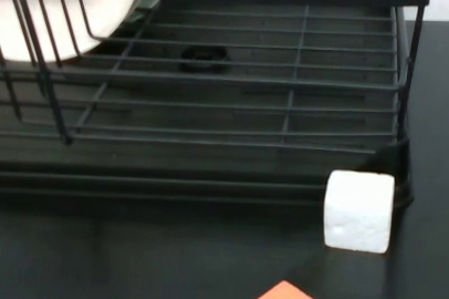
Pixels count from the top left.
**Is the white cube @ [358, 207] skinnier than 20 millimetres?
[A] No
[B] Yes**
A

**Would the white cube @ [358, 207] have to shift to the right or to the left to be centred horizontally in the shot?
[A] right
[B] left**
B

